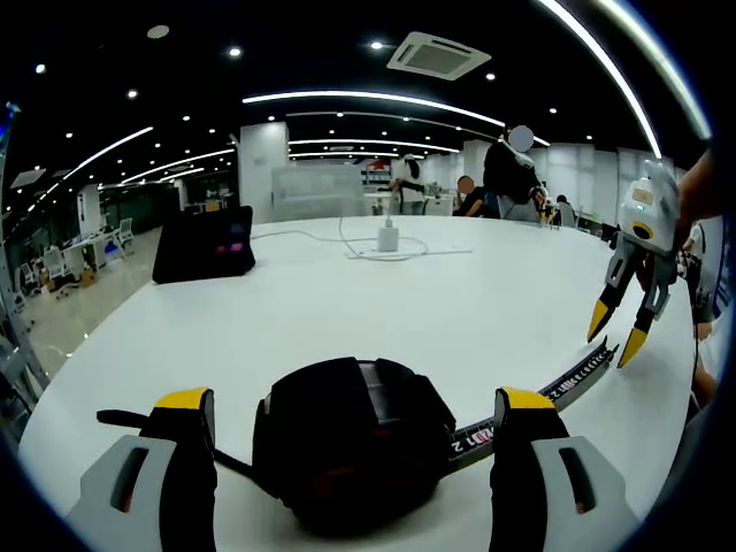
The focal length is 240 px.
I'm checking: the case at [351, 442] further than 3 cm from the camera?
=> yes
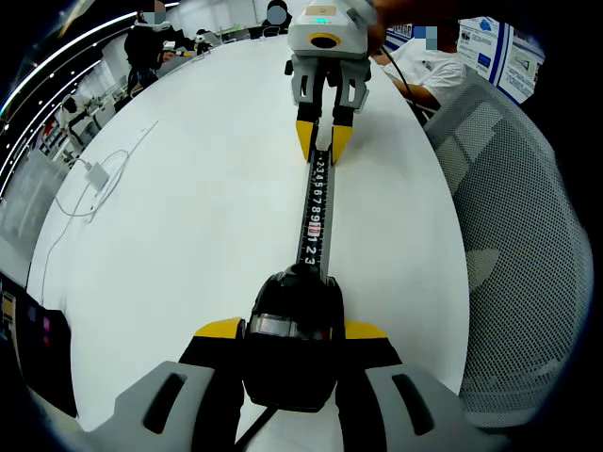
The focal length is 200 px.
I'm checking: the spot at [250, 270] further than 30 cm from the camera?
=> no
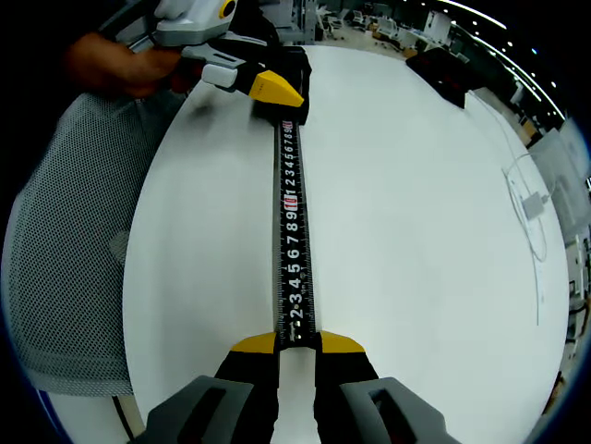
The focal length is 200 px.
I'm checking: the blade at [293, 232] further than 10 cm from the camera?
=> yes
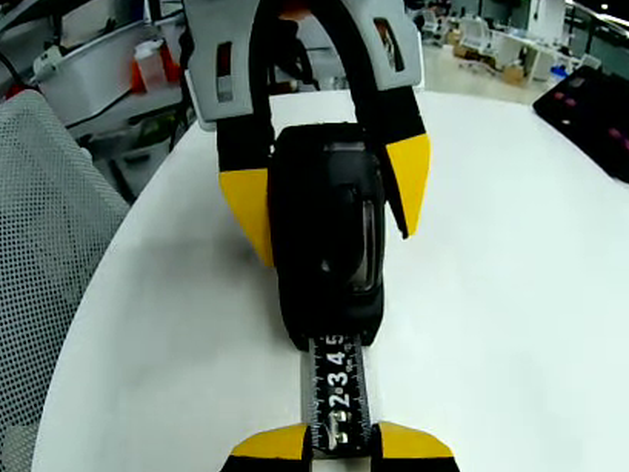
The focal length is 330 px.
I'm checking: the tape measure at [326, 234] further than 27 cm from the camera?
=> no
